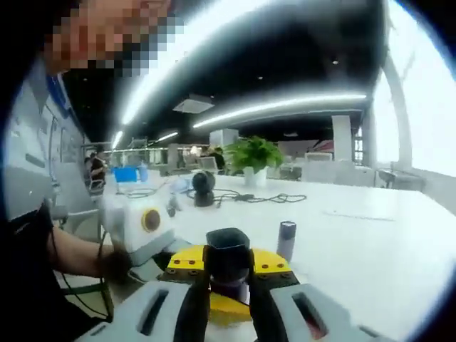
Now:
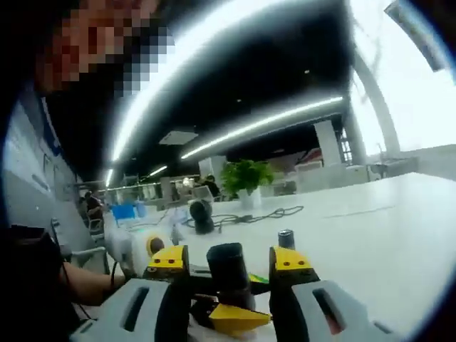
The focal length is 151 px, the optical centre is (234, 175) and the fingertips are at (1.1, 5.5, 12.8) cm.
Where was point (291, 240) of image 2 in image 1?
[293, 233]
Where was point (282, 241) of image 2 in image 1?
[283, 233]
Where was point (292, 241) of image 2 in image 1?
[293, 234]
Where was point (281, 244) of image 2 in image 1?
[281, 234]
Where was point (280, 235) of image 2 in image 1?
[282, 226]
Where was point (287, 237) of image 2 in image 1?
[289, 229]
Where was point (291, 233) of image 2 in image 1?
[294, 226]
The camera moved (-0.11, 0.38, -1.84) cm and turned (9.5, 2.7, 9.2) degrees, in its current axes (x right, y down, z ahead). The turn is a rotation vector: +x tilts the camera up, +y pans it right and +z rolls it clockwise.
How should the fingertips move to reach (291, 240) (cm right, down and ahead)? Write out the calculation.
Match in image 1: (293, 233)
Lens distortion: too large to triangulate
Estimated depth ≈ 23.1 cm
Right of the camera ≈ 9.8 cm
Down from the camera ≈ 11.2 cm
From the fingertips = (right, down, depth) − fingertips = (9.8, 11.2, 23.1) − (1.1, 5.5, 12.8) = (8.7, 5.7, 10.3) cm
Between the fingers? no
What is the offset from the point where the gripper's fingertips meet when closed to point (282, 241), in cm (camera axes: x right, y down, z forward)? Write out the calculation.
Match in image 1: (283, 233)
Lens distortion: too large to triangulate
Estimated depth ≈ 23.3 cm
Right of the camera ≈ 8.2 cm
Down from the camera ≈ 11.4 cm
From the fingertips = (right, down, depth) − fingertips = (8.2, 11.4, 23.3) − (1.1, 5.5, 12.8) = (7.1, 5.9, 10.5) cm
Between the fingers? no
